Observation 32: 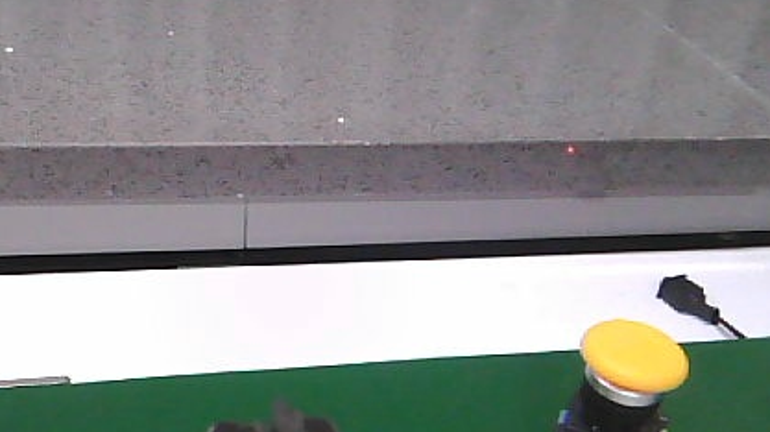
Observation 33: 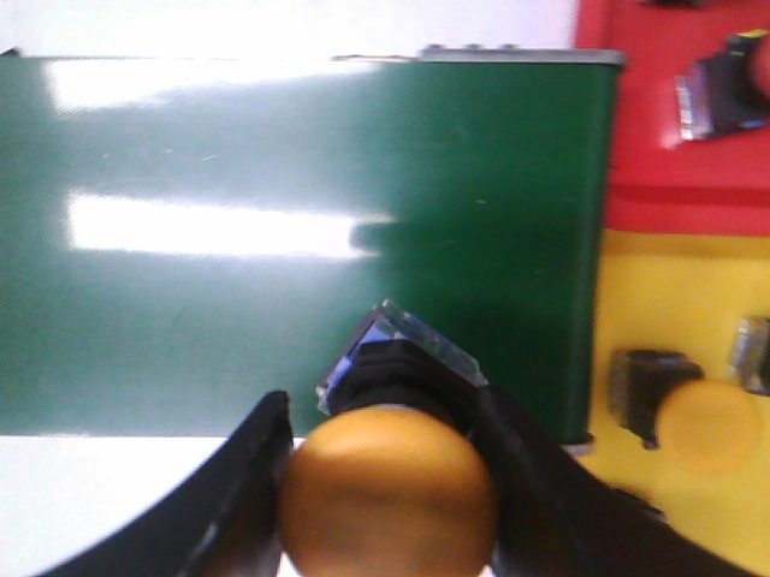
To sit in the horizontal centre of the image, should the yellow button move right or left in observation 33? Left.
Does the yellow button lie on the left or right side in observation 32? Right.
